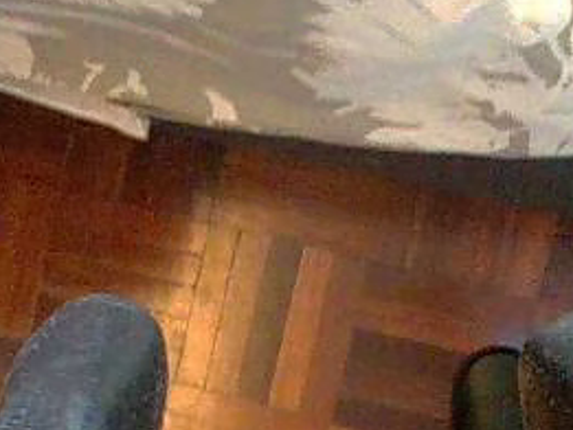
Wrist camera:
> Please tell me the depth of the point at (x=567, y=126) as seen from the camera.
13 inches
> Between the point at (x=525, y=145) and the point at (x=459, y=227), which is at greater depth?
the point at (x=459, y=227)
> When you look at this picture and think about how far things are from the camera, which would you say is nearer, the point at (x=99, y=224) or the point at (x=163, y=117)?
the point at (x=163, y=117)
